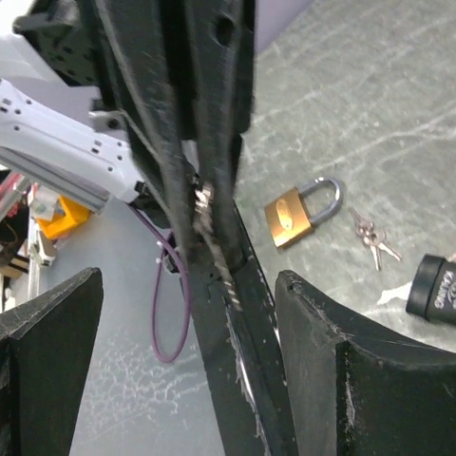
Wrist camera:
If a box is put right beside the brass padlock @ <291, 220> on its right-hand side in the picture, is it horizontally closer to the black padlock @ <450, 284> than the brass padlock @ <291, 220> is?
Yes
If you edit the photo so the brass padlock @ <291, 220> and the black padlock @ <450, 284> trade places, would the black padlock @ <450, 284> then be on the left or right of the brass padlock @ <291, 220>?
Left
